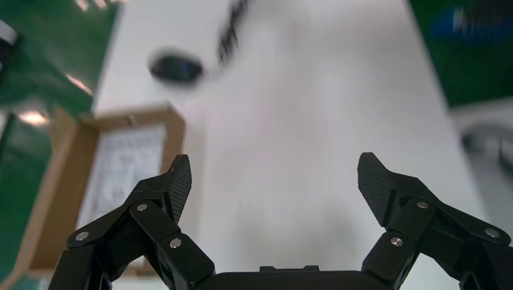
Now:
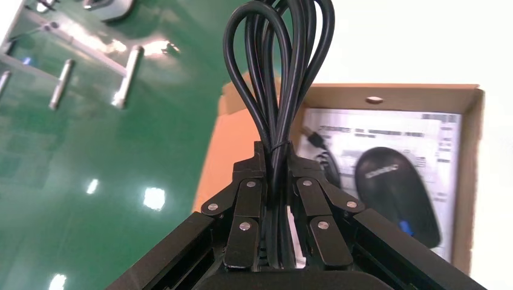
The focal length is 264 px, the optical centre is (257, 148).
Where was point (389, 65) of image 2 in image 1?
[146, 97]
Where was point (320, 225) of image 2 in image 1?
on the gripper
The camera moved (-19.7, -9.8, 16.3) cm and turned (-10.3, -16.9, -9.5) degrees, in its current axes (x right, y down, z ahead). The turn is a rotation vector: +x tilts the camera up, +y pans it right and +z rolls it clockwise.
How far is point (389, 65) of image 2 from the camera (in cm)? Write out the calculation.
Same point in image 1: (146, 97)
Lens distortion: small
With the camera's turn undone = (146, 97) rotated by (10.3, 16.9, 9.5) degrees = (239, 40)
Shift in x = 239 − 389 = -150 px
Pixels from centre = 239 − 257 = -18 px
Depth = (focal length × move right − pixels from centre × move ahead) ÷ shift = (264 × (-19.7) − (-18) × 16.3) ÷ (-150) = (-5200.8 − (-293.4)) ÷ (-150) = -4907.4 ÷ (-150) = 32.7 cm
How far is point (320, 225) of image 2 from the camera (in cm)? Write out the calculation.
Same point in image 1: it moves with the camera, so can't triangulate
Estimated depth ≈ 9.6 cm
